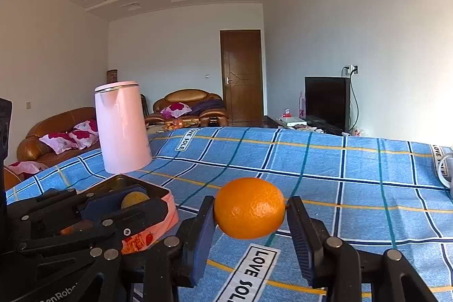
**Approaching the pink kettle to sweep it apart from the large orange at pixel (249, 205): come at it from the right or left, in camera terms?**
Right

**Suppose a depth sensor read the pink kettle as exactly as far away as the TV, and the reading for the TV was accurate. Was the reading for the pink kettle too high or too low?**
Too high

**If this photo were rotated 180 degrees, would the TV end up left of centre?**
Yes

**If something moved straight from the lens to each object at the same pace, which trip, to the pink kettle or the large orange at pixel (249, 205), would be quicker?**
The large orange

**Should a gripper that must stay clear of the pink kettle avoid moving left from the TV, as seen by the camera?**
Yes

**A shout from the camera bounces off each object. Which of the TV or the large orange at pixel (249, 205) sends its echo back quicker?**
The large orange

